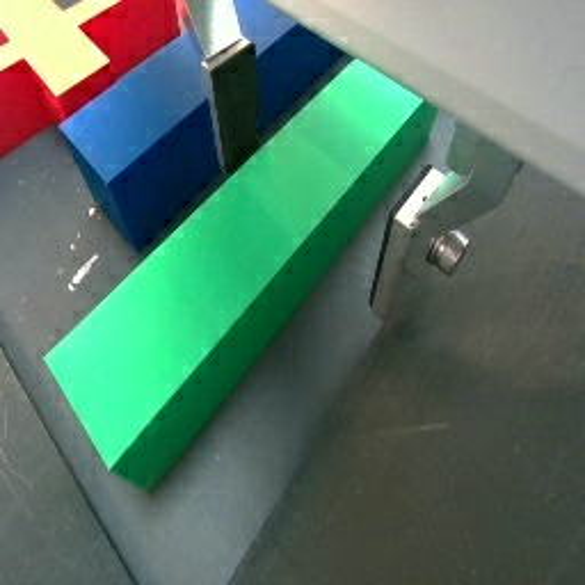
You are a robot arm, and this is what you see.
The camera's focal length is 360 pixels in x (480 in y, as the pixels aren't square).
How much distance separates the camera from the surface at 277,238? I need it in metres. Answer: approx. 0.133 m
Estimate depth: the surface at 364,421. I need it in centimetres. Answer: approx. 12.3 cm
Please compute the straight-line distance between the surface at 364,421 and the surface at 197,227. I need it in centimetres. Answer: approx. 8.0 cm
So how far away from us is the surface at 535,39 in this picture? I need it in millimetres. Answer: approx. 52 mm
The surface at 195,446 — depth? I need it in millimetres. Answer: approx. 139 mm
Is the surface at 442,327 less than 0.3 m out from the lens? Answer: yes
